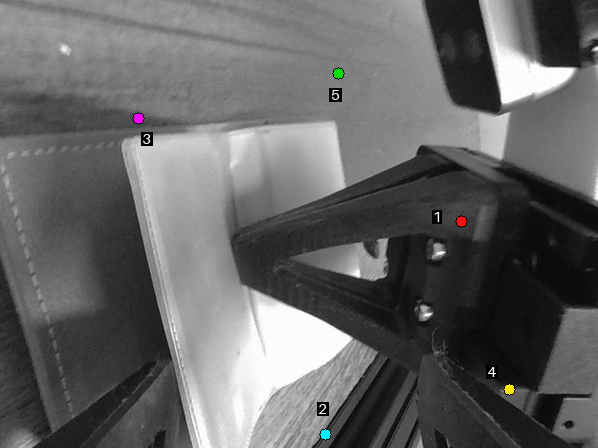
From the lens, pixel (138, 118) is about one hundred twenty millimetres away.
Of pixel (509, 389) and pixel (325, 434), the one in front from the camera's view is pixel (509, 389).
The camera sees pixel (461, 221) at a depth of one hundred sixteen millimetres.
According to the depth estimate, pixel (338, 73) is two hundred thirty-one millimetres from the camera.
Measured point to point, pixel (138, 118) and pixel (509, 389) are one hundred twenty-five millimetres apart.
